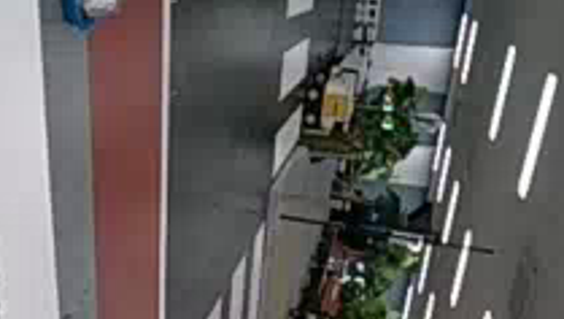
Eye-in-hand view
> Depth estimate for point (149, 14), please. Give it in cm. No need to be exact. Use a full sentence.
The z-distance from the camera to point (149, 14) is 299 cm.
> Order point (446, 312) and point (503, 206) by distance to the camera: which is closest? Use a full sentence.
Comparing point (446, 312) and point (503, 206), the smaller distance from the camera belongs to point (503, 206).
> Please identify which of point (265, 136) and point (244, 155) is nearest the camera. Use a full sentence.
Looking at point (265, 136) and point (244, 155), what sits nearer the lens is point (244, 155).
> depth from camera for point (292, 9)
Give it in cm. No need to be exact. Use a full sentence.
From the viewpoint of this photo, point (292, 9) is 697 cm away.
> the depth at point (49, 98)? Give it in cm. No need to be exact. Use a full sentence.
Point (49, 98) has a depth from the camera of 209 cm.
